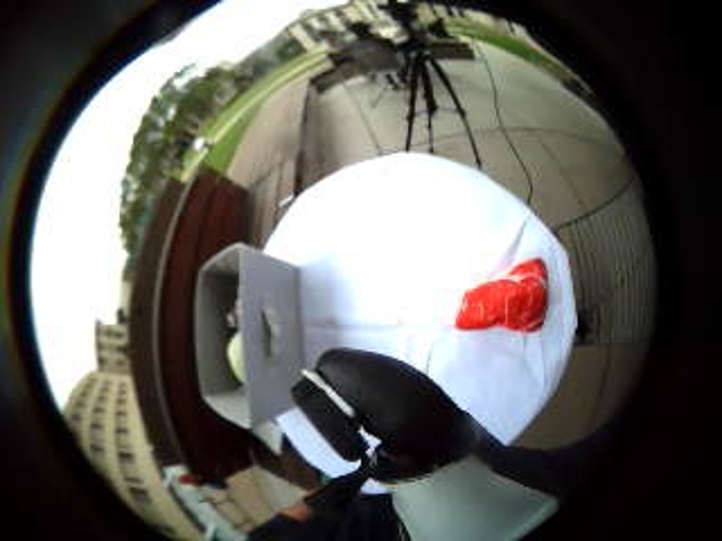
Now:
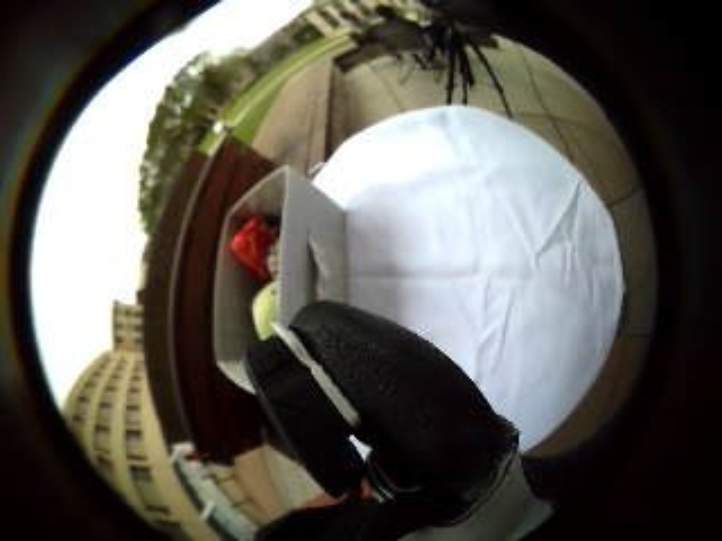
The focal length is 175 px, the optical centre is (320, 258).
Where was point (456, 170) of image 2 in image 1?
[394, 230]
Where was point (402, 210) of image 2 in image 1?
[345, 269]
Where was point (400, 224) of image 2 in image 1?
[343, 282]
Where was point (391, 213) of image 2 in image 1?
[336, 271]
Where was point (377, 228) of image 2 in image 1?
[325, 284]
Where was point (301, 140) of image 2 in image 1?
[274, 169]
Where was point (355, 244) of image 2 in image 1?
[308, 297]
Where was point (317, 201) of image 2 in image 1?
[270, 269]
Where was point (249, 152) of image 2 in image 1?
[224, 181]
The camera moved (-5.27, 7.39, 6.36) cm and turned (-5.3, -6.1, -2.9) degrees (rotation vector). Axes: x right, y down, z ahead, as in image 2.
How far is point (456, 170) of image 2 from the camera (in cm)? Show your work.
In image 1: (394, 230)
Lens distortion: too large to triangulate
Depth ≈ 21.7 cm
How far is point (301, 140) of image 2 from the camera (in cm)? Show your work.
In image 1: (274, 169)
Lens distortion: too large to triangulate
Depth ≈ 126.0 cm
